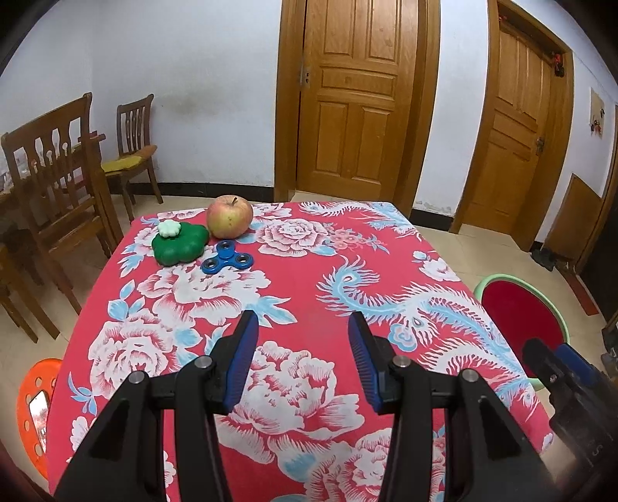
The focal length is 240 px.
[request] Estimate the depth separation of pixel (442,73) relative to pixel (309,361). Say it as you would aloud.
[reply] Seventy-two centimetres.
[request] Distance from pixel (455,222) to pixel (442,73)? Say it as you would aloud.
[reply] One hundred seven centimetres.
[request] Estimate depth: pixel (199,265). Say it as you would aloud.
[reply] Thirty-one centimetres.
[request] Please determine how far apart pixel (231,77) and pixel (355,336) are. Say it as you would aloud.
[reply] One hundred sixty-nine centimetres.
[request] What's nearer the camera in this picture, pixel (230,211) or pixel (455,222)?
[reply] Pixel (230,211).
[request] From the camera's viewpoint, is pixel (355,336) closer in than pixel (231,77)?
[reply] Yes.
